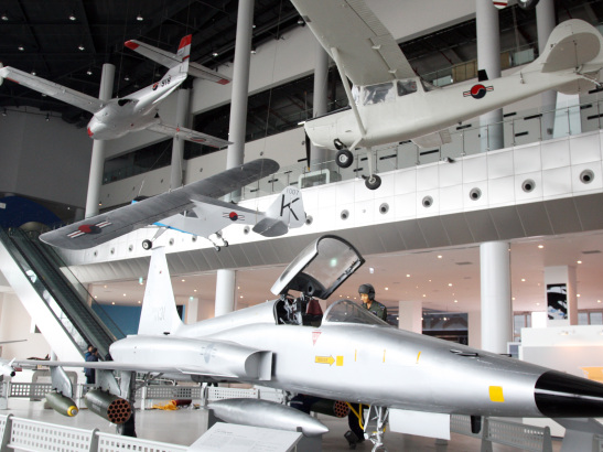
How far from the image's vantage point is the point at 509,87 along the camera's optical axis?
10033 millimetres

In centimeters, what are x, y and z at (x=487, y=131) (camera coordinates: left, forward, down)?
(-505, 1417, -255)

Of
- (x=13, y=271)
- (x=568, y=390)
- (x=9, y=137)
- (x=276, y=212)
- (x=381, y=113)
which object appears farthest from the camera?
(x=9, y=137)

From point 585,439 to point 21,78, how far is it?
15.7 meters

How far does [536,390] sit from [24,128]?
38.1 m

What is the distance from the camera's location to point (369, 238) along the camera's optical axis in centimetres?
1663

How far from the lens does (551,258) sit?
16.9 meters

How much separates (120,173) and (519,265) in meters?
26.8

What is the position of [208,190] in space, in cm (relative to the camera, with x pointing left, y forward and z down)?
(228, 1293, -88)

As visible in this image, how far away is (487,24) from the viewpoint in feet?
47.1

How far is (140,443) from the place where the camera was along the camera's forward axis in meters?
4.43

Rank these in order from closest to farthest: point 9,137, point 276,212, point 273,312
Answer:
point 273,312 < point 276,212 < point 9,137

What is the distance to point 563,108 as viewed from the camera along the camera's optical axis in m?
13.1

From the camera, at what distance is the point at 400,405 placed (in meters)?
4.68

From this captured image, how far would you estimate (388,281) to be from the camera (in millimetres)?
23238

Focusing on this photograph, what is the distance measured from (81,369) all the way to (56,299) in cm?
338

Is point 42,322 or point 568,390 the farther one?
point 42,322

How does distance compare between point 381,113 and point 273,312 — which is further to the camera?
point 381,113

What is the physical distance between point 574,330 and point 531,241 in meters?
4.18

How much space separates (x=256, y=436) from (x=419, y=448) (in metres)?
4.01

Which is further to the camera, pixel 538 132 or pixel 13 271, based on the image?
pixel 13 271

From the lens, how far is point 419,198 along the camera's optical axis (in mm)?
15100

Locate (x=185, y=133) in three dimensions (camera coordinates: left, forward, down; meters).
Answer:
(4.16, 18.86, -3.31)
